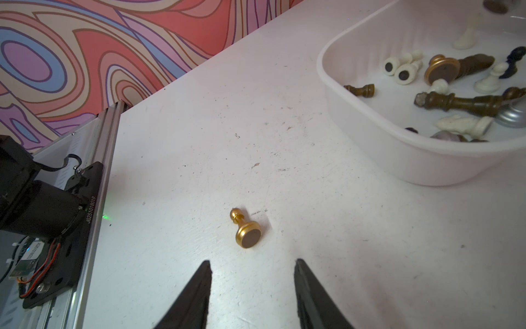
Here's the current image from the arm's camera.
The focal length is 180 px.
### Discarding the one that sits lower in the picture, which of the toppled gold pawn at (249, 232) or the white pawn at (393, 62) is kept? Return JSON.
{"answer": "the white pawn"}

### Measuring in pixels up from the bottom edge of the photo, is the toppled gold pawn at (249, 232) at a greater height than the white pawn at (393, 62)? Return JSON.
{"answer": "no"}

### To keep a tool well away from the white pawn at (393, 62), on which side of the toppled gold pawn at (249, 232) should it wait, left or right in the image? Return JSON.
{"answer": "left"}

